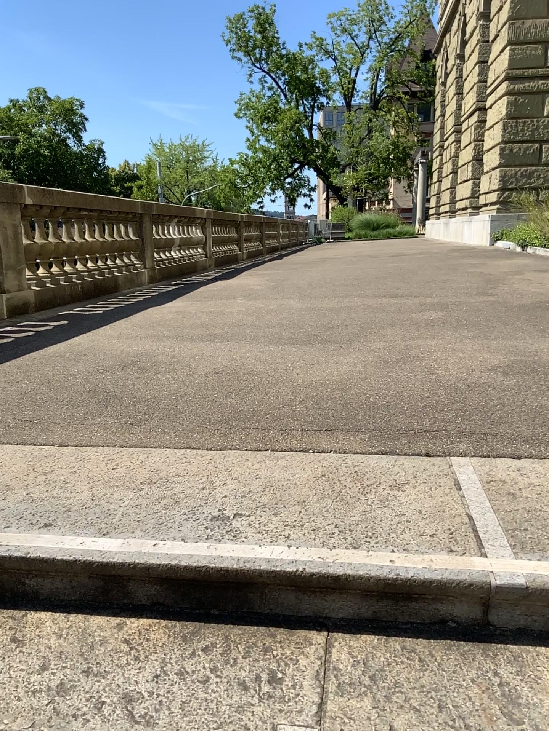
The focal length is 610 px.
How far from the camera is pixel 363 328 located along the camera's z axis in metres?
4.00

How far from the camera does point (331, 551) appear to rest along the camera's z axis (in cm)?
130

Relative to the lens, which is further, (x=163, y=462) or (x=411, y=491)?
(x=163, y=462)

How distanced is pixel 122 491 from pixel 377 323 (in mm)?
2854

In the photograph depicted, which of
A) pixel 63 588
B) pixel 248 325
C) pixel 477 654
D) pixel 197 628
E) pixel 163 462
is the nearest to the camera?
pixel 477 654

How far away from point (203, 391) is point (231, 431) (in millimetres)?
582

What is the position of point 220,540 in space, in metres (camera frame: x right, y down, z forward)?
(-0.12, 0.41, 1.36)

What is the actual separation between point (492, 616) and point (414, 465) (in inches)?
21.4

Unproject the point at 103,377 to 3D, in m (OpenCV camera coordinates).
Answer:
(-0.80, 0.09, 2.87)

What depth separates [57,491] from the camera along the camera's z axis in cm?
162

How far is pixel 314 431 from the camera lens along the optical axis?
2.01m

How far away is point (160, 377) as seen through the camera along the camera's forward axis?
2850 mm

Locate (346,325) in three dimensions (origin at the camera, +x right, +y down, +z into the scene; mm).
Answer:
(494, -217, 4129)

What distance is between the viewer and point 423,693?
1.10 metres

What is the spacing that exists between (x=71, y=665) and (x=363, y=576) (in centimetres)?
60

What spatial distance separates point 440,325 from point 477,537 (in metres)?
2.73

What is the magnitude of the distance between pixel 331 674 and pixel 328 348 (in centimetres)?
238

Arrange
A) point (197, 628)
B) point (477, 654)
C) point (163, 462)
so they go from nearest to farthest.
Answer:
point (477, 654) → point (197, 628) → point (163, 462)

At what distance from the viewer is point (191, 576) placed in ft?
4.36

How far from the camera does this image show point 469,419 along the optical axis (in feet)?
6.94

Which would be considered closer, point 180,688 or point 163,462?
point 180,688

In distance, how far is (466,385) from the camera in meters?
2.56
